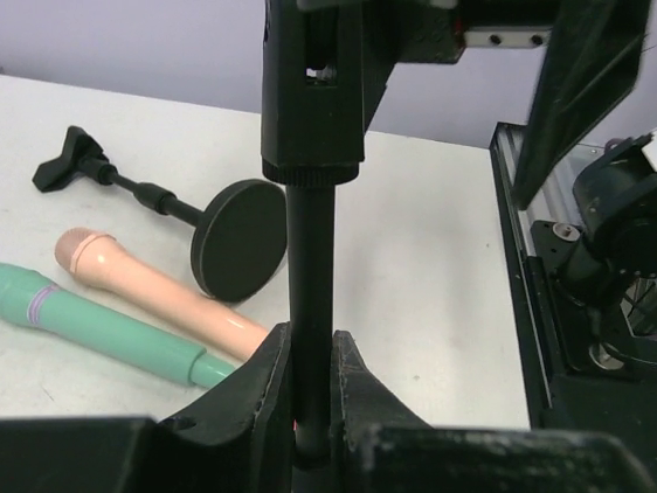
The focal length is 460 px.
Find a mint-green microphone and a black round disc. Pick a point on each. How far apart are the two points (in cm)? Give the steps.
Mint-green microphone: at (16, 292), depth ≈ 36.1 cm
Black round disc: at (240, 242), depth ≈ 38.1 cm
Difference across the image ≈ 17.9 cm
Depth difference = 38.1 - 36.1 = 2.0 cm
Straight-line distance = √(difference across the image² + depth difference²) = √(17.9² + 2.0²) = 18.0 cm
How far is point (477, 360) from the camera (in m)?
0.402
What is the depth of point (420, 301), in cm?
43.9
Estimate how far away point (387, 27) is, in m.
0.238
